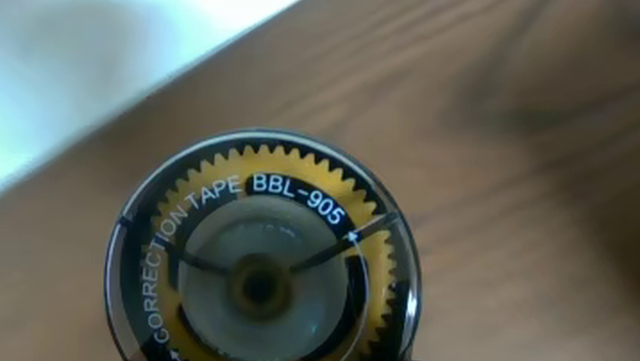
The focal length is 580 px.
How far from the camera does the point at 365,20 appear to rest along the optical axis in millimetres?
312

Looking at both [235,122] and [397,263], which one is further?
[235,122]

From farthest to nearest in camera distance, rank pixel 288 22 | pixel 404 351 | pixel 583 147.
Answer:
1. pixel 288 22
2. pixel 583 147
3. pixel 404 351

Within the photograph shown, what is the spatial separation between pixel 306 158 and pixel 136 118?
237 mm

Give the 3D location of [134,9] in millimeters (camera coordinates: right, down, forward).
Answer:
(-97, -89, 297)

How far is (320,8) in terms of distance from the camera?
316 millimetres

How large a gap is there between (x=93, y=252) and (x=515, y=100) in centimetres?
22.7

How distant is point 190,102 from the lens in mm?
307

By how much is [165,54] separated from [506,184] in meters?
0.187

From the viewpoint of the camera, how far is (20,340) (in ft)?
0.924

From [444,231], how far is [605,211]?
75mm

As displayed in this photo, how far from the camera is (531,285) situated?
27.8 cm

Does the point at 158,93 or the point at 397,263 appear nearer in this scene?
the point at 397,263

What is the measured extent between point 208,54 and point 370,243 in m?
0.245

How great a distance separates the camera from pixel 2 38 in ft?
0.924

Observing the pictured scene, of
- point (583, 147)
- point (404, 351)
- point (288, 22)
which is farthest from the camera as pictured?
point (288, 22)

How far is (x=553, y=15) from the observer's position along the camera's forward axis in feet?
1.011

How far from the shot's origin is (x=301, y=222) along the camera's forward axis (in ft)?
0.293

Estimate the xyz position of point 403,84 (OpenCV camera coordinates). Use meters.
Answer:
(0.042, -0.049, 0.303)

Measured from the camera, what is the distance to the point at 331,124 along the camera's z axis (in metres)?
0.300

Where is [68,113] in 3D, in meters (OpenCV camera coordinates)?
(-0.135, -0.036, 0.301)

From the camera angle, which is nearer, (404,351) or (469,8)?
(404,351)

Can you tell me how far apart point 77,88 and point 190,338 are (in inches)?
9.86
